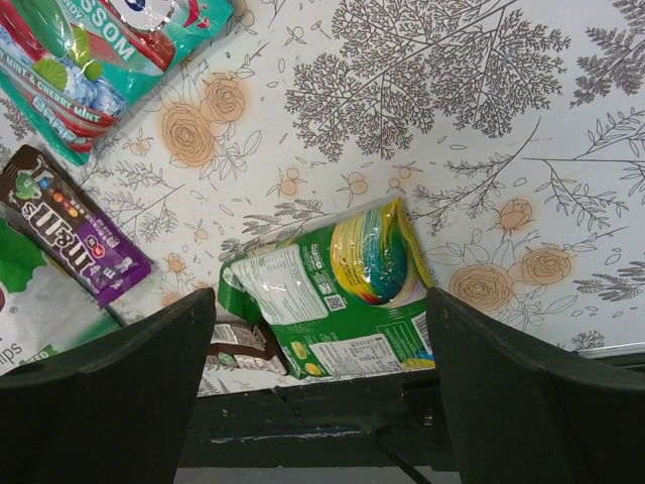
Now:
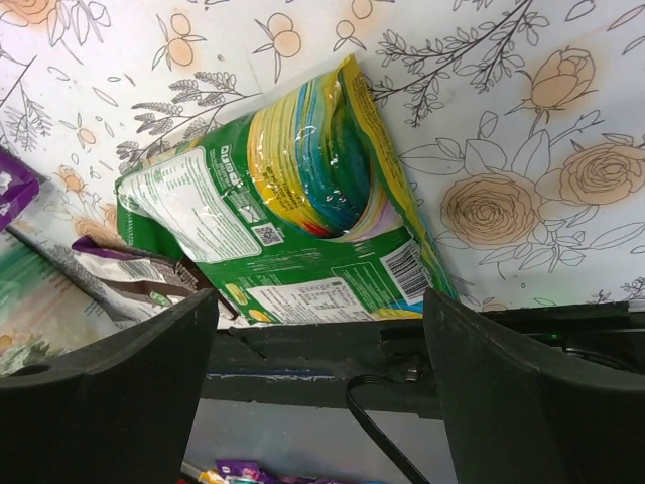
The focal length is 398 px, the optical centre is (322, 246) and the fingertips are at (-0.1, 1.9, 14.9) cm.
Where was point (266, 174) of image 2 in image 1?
[341, 262]
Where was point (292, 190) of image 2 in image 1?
[357, 272]
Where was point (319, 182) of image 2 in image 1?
[376, 267]
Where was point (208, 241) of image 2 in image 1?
[289, 307]
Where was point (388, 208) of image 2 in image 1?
[417, 285]
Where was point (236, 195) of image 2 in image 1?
[318, 275]
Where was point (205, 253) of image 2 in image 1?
[283, 317]
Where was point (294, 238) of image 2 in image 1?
[354, 305]
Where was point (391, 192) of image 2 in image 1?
[420, 275]
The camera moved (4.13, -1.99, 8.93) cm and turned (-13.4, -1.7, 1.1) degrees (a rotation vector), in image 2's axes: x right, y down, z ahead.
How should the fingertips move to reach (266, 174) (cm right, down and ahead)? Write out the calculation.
Match in image 1: (341, 262)
Lens distortion: small
Corrected for the turn = (341, 262) rotated by (13.4, 1.7, -1.1) degrees = (353, 167)
Shift in x = 353 − 266 = 87 px
Pixels from centre = 353 − 322 = 31 px
Depth = (focal length × move right − pixels from centre × move ahead) / shift = (398 × 4.13 − 31 × 8.93) / 87 = (1643.74 − 276.83) / 87 = 1366.91 / 87 = 15.7 cm
Right of the camera = (x − centre x) × depth / focal length = (266 − 322) × 15.7 / 398 = -2.2 cm
Down from the camera = (y − centre y) × depth / focal length = (174 − 246) × 15.7 / 398 = -2.8 cm
Offset = (right, down, depth) − fingertips = (-2.2, -2.8, 15.7) − (-0.1, 1.9, 14.9) = (-2.1, -4.7, 0.8) cm
Between the fingers? no
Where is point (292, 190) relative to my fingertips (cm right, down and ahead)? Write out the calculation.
Match in image 1: (357, 272)
Lens distortion: small
Corrected for the turn = (357, 272) rotated by (13.4, 1.7, -1.1) degrees = (369, 177)
Shift in x = 369 − 292 = 77 px
Pixels from centre = 369 − 322 = 47 px
Depth = (focal length × move right − pixels from centre × move ahead) / shift = (398 × 4.13 − 47 × 8.93) / 77 = (1643.74 − 419.71) / 77 = 1224.03 / 77 = 15.9 cm
Right of the camera = (x − centre x) × depth / focal length = (292 − 322) × 15.9 / 398 = -1.2 cm
Down from the camera = (y − centre y) × depth / focal length = (190 − 246) × 15.9 / 398 = -2.2 cm
Offset = (right, down, depth) − fingertips = (-1.2, -2.2, 15.9) − (-0.1, 1.9, 14.9) = (-1.1, -4.1, 1.0) cm
Between the fingers? no
